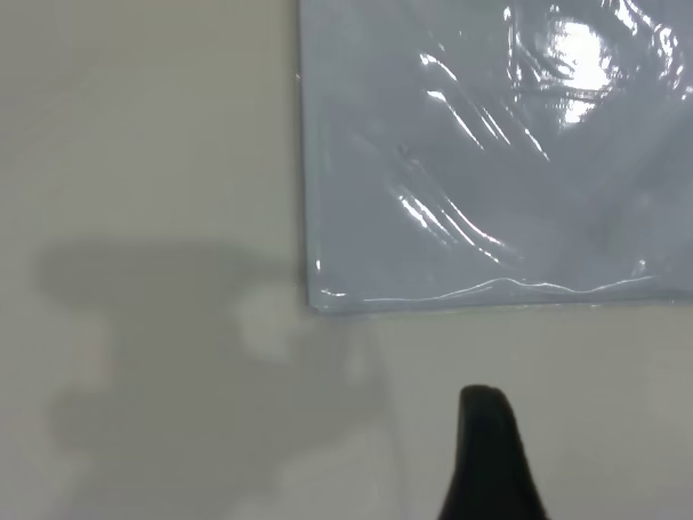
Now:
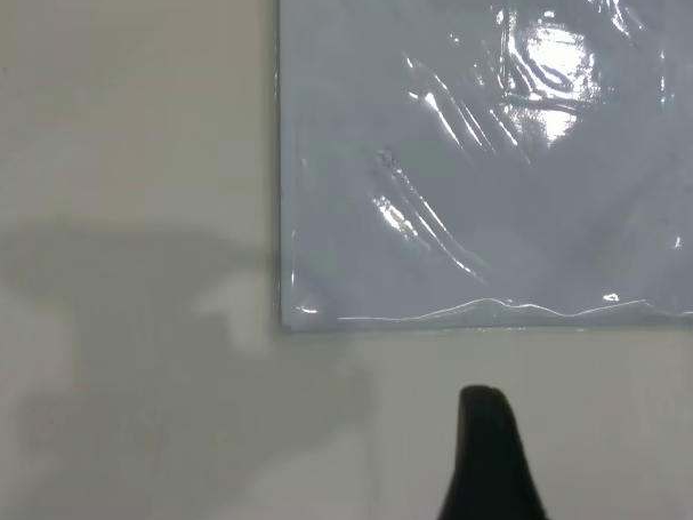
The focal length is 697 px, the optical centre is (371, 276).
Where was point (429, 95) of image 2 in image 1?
[442, 91]
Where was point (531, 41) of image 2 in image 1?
[537, 34]
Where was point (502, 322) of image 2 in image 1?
[519, 301]
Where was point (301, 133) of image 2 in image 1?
[324, 131]
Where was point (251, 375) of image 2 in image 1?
[286, 355]
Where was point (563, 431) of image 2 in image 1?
[581, 402]
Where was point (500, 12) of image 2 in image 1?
[506, 9]
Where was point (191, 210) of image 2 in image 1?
[226, 207]
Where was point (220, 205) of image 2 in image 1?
[252, 201]
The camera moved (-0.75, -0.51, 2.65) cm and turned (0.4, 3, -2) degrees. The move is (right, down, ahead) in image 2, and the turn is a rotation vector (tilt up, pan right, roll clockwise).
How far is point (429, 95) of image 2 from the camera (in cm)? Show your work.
In image 1: (442, 91)
Lens distortion: small
With the camera's turn undone = (442, 91) rotated by (-0.4, -3, 2) degrees = (411, 99)
Shift in x = 411 - 429 = -18 px
Pixels from centre = 411 - 371 = 40 px
Depth = (focal length * move right - pixels from centre * move ahead) / shift = (697 * (-0.75) - 40 * 2.65) / (-18) = (-522.75 - 106) / (-18) = -628.75 / (-18) = 34.9 cm
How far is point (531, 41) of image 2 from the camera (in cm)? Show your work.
In image 1: (537, 34)
Lens distortion: small
With the camera's turn undone = (537, 34) rotated by (-0.4, -3, 2) degrees = (507, 47)
Shift in x = 507 - 531 = -24 px
Pixels from centre = 507 - 371 = 136 px
Depth = (focal length * move right - pixels from centre * move ahead) / shift = (697 * (-0.75) - 136 * 2.65) / (-24) = (-522.75 - 360.4) / (-24) = -883.15 / (-24) = 36.8 cm
